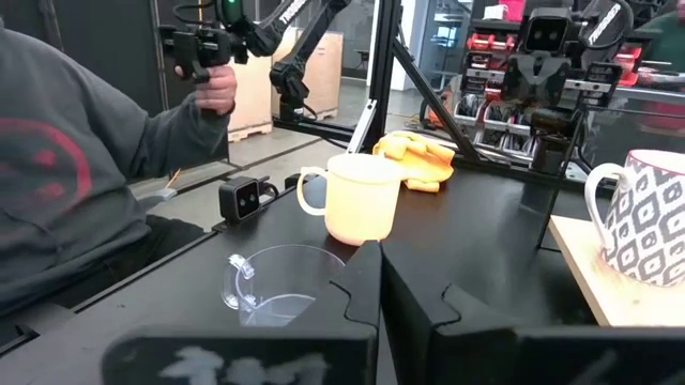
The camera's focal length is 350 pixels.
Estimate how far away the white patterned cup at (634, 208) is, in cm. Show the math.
True size ~ 11.6 cm
Edges: (634, 150), (634, 277)
Size in the image = 277 - 150 = 127 px
Distance from the camera = focal length * true size / size in the image = 350 * 11.6 / 127 = 32.0 cm
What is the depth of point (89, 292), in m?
0.616
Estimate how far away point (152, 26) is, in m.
2.232
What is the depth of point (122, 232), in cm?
71.1
